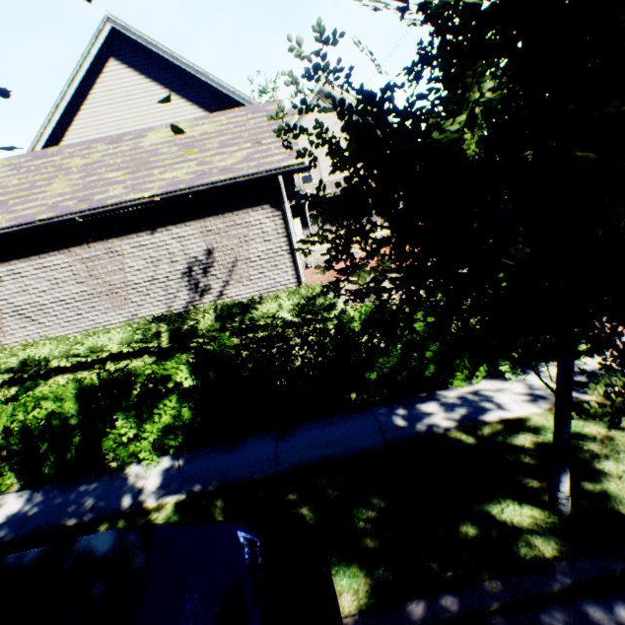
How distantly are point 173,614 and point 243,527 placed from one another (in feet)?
2.46

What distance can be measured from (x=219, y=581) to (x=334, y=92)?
27712 mm

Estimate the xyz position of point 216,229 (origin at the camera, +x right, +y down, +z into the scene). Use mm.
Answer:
(-2557, -2214, 8376)

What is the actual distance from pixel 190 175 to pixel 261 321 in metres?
4.16

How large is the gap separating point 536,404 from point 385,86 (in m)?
5.24

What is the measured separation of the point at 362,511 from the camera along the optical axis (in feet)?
12.8

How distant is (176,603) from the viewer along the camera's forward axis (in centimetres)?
203

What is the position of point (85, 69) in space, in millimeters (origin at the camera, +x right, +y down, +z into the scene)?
(-9285, -9927, 12833)

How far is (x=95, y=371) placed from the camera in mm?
8307

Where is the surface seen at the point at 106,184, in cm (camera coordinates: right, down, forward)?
(-540, -335, 825)

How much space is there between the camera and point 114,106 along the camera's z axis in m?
13.7

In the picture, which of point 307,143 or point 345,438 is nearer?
point 345,438

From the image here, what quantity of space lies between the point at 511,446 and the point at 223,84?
52.5 feet

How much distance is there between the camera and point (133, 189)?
7992 millimetres

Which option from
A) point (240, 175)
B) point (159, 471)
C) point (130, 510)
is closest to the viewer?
point (130, 510)

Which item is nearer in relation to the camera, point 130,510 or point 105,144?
point 130,510

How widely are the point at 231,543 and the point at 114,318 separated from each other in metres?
8.11

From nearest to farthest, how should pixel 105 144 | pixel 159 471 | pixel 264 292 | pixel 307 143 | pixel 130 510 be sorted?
pixel 130 510 < pixel 159 471 < pixel 264 292 < pixel 105 144 < pixel 307 143

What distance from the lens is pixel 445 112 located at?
2151 millimetres

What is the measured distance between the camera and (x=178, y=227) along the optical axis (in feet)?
27.2

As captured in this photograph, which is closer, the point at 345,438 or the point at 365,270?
the point at 365,270

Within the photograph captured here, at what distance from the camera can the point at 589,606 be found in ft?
8.99

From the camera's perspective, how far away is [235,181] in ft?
25.3
